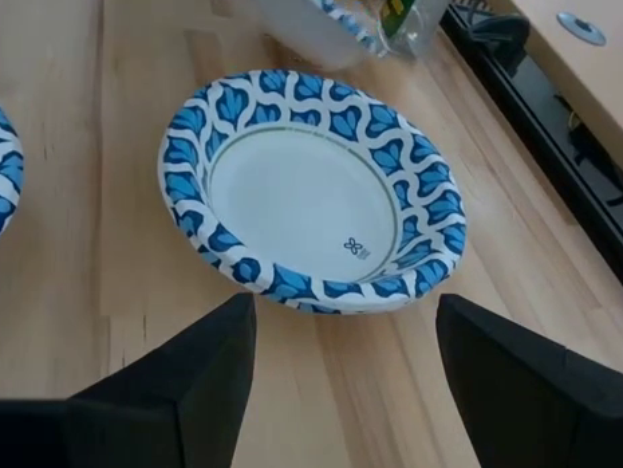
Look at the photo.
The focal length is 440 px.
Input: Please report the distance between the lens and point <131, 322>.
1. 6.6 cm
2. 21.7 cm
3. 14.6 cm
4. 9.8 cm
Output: 2
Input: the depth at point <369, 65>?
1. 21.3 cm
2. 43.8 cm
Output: 2
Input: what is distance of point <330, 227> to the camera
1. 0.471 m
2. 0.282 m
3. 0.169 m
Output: 2
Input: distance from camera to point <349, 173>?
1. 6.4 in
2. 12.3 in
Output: 2
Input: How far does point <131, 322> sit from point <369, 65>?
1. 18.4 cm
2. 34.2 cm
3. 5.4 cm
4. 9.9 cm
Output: 2
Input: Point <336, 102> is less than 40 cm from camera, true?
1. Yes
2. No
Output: 1
